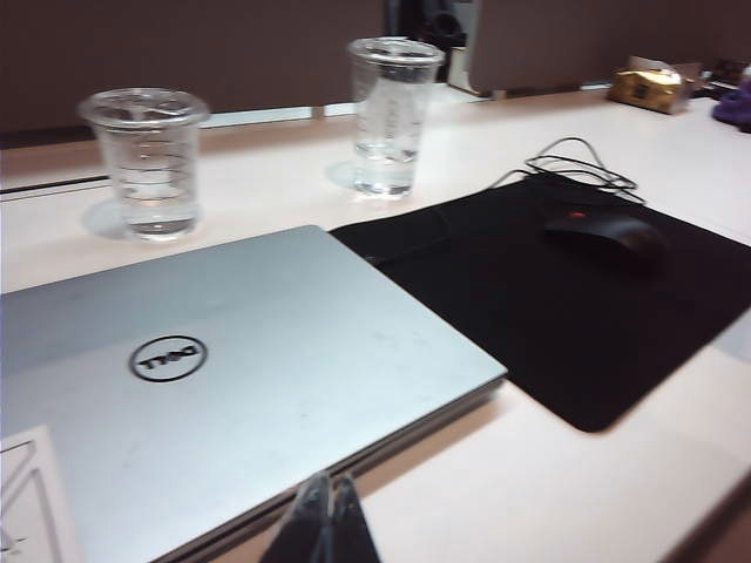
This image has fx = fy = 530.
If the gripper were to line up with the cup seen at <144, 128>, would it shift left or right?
left
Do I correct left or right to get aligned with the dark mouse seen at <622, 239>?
right
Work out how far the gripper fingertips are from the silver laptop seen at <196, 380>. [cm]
21.6 cm
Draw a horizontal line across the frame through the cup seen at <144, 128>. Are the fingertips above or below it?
below
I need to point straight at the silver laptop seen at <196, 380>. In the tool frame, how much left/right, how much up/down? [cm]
9.5 cm to the left, 10.7 cm down
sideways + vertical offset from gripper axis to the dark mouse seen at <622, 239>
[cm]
21.5 cm to the right, 11.7 cm down
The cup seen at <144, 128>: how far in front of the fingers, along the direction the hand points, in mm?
344 mm
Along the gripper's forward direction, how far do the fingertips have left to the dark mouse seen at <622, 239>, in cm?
37.0 cm
